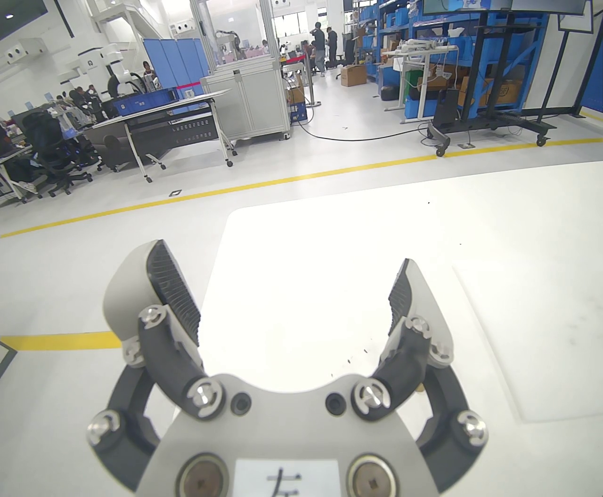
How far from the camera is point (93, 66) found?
3.043 metres

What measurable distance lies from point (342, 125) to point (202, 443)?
3.478 m

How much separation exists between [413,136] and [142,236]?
2.822 meters

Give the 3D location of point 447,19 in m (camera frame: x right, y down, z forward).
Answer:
(1.721, -2.550, 2.226)

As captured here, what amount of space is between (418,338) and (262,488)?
0.207 feet

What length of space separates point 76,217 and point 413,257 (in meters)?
3.348

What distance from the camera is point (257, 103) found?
9.237 feet

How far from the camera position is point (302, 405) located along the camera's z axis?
6.1cm

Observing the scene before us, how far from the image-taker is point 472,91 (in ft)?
6.288

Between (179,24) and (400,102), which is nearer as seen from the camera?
(400,102)

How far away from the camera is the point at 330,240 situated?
0.413 meters

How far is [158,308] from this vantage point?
79 millimetres

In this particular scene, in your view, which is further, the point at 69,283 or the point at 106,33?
the point at 106,33

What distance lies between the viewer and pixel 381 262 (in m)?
0.355

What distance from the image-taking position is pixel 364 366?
0.256 meters

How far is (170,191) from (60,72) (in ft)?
12.390

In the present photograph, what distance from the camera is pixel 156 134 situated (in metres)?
2.630

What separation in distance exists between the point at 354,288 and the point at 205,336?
0.229 meters

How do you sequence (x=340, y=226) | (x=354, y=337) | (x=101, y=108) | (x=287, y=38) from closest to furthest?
(x=354, y=337) < (x=340, y=226) < (x=101, y=108) < (x=287, y=38)

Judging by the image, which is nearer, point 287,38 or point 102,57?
point 102,57

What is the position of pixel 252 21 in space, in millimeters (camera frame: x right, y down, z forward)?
(-646, -3627, 3366)

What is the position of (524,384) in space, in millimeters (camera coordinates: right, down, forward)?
(239, 140, 209)

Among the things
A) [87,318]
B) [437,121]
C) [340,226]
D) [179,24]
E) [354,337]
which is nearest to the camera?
[354,337]
